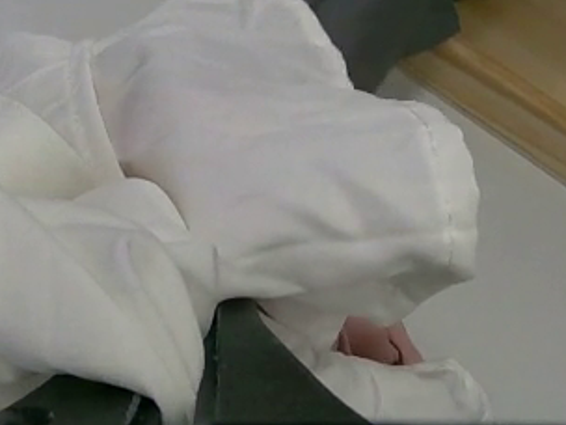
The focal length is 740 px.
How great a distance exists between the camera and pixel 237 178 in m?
0.12

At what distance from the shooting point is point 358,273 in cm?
12.5

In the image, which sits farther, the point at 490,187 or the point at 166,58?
the point at 490,187

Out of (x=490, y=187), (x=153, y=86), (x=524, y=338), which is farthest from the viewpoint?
(x=490, y=187)

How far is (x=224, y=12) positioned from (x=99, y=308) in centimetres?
8.0

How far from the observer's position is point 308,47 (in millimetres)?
148

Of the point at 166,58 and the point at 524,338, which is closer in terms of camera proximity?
the point at 166,58

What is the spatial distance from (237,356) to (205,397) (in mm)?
13

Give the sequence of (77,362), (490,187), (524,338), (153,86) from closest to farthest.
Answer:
(77,362)
(153,86)
(524,338)
(490,187)

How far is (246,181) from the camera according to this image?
124mm

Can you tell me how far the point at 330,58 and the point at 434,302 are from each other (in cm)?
39.2

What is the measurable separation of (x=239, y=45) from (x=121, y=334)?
2.84 inches

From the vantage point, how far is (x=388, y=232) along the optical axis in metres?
0.12

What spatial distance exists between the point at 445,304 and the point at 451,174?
40.3cm

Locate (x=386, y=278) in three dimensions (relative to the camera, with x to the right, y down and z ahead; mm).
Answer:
(18, 11, 130)

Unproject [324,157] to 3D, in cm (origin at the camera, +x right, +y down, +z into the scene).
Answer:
(0.7, -0.9, 12.7)

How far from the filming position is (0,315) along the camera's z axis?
94mm

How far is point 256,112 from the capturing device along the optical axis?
0.432 feet

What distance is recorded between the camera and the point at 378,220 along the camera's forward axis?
0.12 metres

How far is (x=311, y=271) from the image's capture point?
0.12m

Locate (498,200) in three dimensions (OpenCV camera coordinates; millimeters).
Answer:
(163, -10, 571)

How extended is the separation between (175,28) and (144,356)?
0.256ft

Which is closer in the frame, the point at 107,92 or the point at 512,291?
the point at 107,92
